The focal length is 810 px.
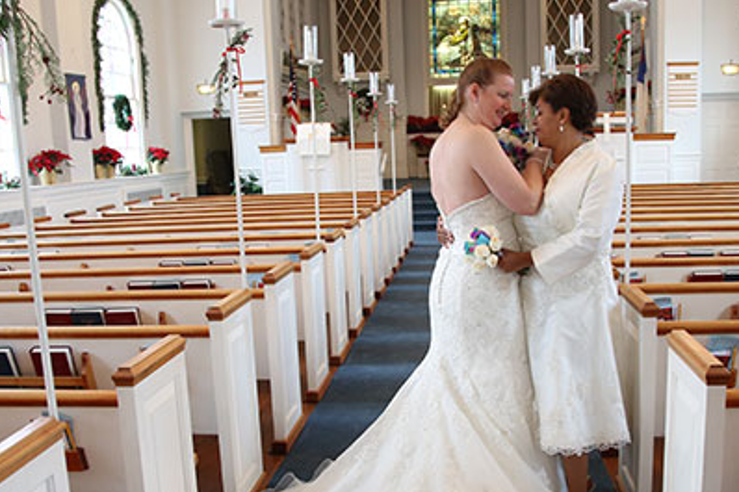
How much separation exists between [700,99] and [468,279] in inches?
534

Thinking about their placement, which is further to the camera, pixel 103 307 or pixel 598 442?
pixel 103 307

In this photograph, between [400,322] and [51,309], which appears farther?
[400,322]

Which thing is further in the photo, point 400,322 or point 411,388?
point 400,322

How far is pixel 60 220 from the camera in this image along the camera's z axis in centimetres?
1017

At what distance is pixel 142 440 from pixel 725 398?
1674 millimetres

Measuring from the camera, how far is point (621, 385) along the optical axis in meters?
3.30

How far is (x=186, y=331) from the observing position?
321cm

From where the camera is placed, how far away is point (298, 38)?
712 inches

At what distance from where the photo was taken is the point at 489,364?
296 cm

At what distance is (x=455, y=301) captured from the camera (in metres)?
2.98

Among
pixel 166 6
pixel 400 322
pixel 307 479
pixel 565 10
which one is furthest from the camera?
pixel 565 10

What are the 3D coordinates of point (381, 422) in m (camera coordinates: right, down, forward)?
(0.05, 0.68, 3.08)

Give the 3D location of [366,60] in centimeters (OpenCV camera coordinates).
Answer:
(-6, -444, 1993)

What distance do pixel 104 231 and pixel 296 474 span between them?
4.04 meters

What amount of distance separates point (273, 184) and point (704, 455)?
11.7m

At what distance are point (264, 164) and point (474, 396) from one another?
10.8 meters

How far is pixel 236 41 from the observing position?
3905mm

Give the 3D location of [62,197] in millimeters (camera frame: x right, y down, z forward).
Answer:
(-4108, -632, 10954)

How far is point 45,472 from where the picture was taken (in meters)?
1.93

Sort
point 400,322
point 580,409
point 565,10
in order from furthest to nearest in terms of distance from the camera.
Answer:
1. point 565,10
2. point 400,322
3. point 580,409

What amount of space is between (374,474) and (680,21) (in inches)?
531

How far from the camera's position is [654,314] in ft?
9.86
